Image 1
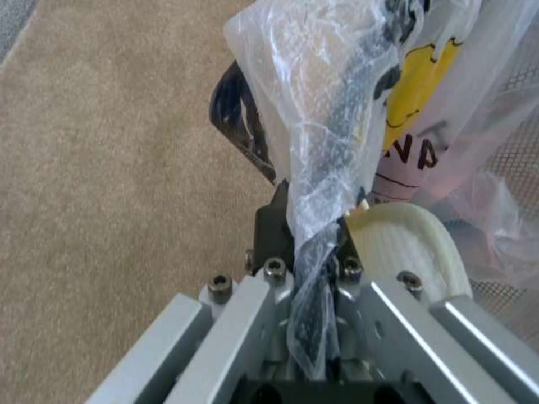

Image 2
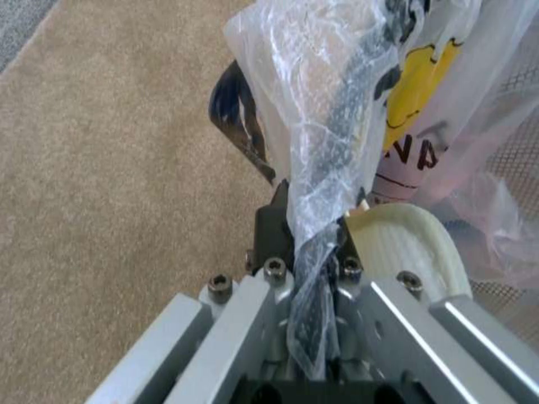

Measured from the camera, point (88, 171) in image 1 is 43.0 cm away.
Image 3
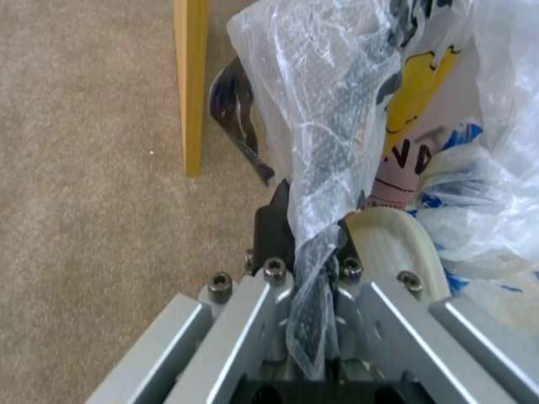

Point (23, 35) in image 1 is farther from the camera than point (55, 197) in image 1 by 10.3 cm.
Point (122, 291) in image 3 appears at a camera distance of 36.8 cm.
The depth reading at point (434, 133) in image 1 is 17.5 cm.
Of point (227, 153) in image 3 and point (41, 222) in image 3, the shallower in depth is point (41, 222) in image 3.
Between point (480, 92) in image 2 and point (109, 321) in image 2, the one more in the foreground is point (480, 92) in image 2.
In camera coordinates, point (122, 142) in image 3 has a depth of 48.0 cm.
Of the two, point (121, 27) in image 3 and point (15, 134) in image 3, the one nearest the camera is point (15, 134) in image 3.
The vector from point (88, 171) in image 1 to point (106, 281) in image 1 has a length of 14.5 cm.
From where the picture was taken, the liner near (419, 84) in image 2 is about 14.1 cm away.
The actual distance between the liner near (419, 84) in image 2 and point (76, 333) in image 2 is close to 38.5 cm.
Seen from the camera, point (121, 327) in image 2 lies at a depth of 33.1 cm.
